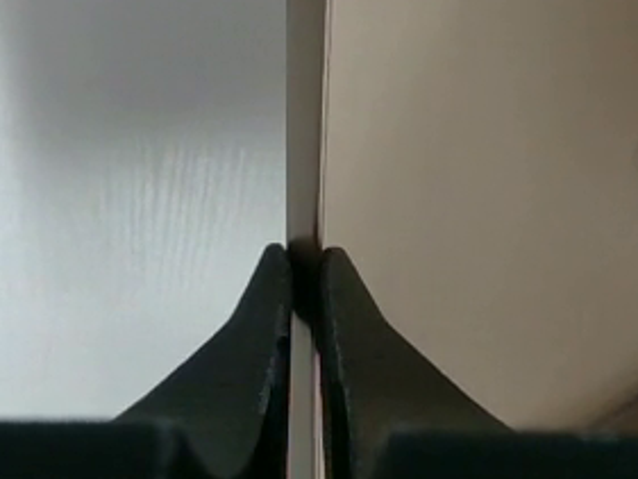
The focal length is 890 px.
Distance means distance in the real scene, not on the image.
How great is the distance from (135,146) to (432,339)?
114mm

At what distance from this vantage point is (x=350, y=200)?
0.171 meters

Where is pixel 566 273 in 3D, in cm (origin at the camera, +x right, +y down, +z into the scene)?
(6.0, 0.8, 21.9)

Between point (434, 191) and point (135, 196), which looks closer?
point (434, 191)

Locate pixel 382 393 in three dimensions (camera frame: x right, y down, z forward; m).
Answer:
(0.006, 0.014, 0.086)

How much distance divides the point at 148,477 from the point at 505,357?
19.4 centimetres

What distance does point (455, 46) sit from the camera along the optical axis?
6.67 inches

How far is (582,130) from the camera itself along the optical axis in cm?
20.0

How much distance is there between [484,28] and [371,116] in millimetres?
30

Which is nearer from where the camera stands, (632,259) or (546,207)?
(546,207)

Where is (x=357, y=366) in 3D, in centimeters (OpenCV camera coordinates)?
(0.4, 1.3, 9.2)

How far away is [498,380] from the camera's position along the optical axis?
22.2 cm

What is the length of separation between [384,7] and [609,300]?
116 mm

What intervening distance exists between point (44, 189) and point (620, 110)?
0.158 metres

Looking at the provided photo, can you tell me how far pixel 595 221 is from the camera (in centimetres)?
21.7

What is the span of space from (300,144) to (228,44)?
13.7cm

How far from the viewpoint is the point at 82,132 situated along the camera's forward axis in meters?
0.254

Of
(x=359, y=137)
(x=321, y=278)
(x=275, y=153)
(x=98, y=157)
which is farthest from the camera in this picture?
(x=275, y=153)

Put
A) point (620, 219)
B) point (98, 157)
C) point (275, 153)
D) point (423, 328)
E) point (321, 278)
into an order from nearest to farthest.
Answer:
point (321, 278)
point (423, 328)
point (620, 219)
point (98, 157)
point (275, 153)

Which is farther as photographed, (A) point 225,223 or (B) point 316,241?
(A) point 225,223

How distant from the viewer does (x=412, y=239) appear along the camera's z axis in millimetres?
184

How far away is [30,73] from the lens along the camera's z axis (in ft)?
0.780

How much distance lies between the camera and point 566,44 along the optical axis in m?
0.186
